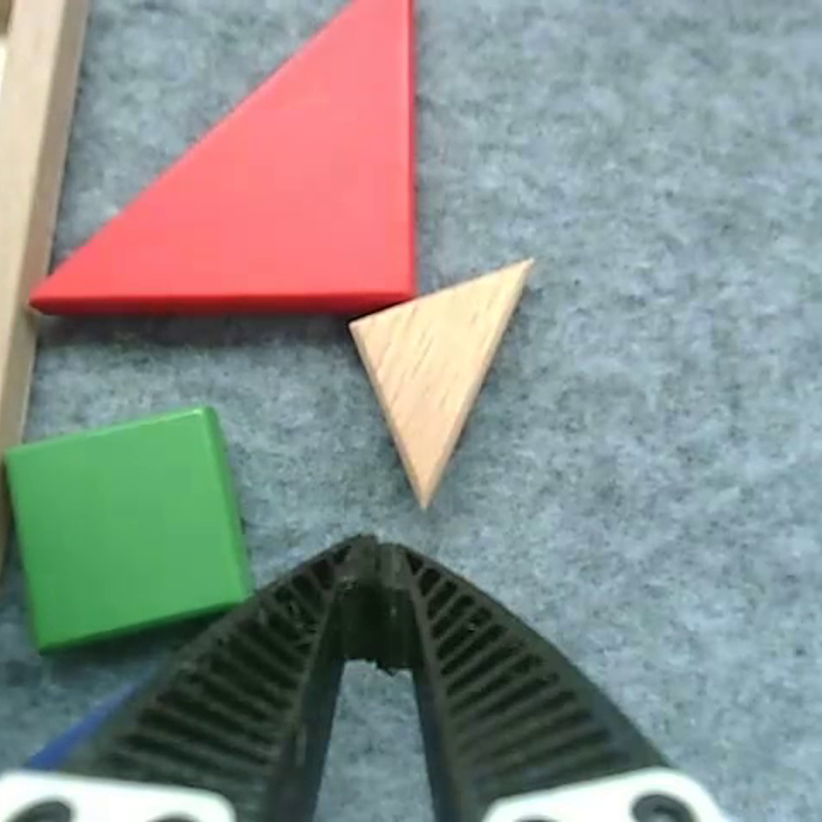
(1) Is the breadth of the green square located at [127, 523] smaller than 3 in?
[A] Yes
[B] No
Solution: A
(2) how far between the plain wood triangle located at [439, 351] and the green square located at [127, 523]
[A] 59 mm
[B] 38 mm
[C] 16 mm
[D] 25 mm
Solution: A
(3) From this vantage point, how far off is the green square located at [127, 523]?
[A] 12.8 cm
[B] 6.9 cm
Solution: A
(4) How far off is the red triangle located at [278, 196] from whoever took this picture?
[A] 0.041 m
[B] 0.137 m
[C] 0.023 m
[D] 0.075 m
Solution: B
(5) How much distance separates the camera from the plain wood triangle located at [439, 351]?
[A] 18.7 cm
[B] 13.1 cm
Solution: B
